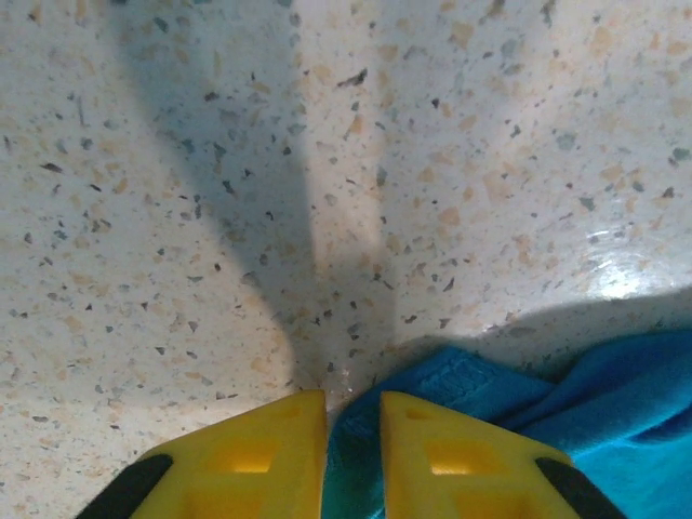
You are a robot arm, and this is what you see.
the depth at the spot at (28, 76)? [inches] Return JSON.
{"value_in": 2.7}

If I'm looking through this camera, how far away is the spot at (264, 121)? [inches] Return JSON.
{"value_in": 2.8}

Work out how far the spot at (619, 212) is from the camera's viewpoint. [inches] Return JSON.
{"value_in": 3.1}

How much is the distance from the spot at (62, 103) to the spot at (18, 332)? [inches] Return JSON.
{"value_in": 2.0}

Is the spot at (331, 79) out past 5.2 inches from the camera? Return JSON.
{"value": false}

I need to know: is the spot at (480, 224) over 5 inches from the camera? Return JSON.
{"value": false}

